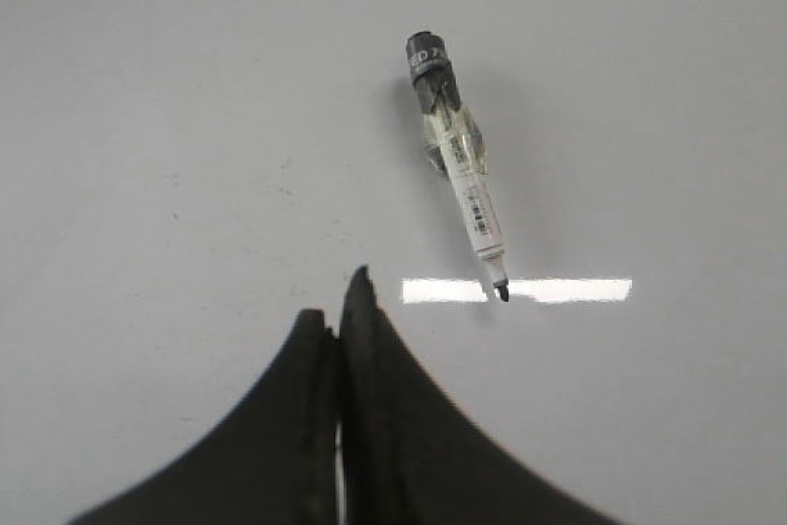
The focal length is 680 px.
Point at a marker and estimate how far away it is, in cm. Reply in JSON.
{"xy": [452, 136], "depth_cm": 32.7}
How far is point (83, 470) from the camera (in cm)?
32.2
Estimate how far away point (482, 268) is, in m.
0.34
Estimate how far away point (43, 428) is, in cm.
32.6
